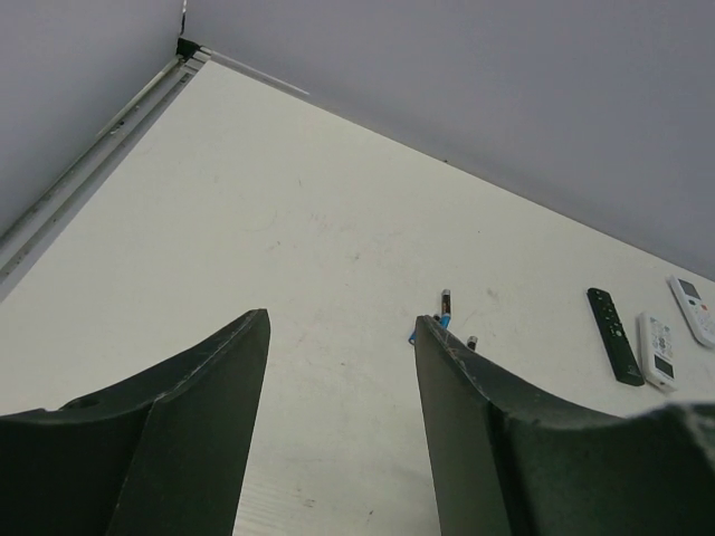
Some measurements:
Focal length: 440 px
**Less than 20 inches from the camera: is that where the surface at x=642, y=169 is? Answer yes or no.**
No.

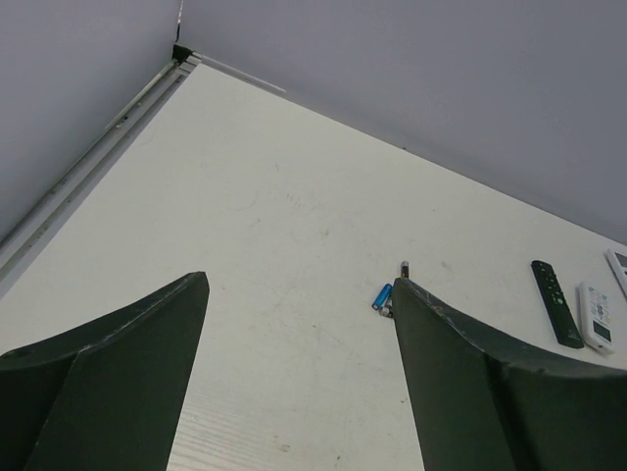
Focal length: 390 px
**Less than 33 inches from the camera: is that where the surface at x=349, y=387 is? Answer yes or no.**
Yes.

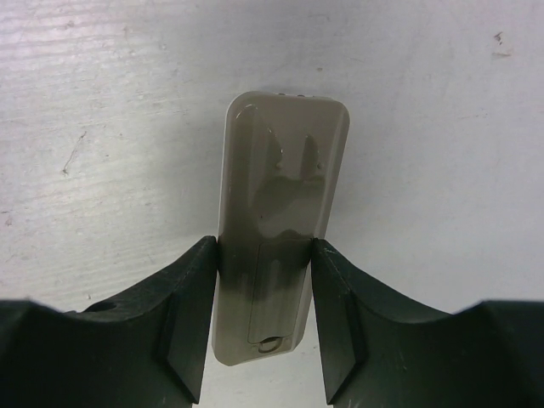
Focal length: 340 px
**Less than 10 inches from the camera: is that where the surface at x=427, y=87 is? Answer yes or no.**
Yes.

